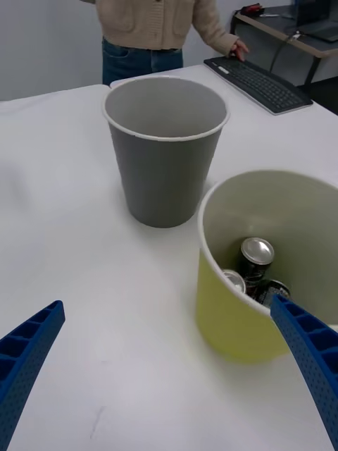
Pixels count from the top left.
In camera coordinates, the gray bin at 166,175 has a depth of 45 centimeters.
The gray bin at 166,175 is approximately 18 centimeters in width.
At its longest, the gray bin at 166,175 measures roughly 27 centimeters.
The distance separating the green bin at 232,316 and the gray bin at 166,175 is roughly 25 centimeters.
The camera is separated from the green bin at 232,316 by 28 centimeters.
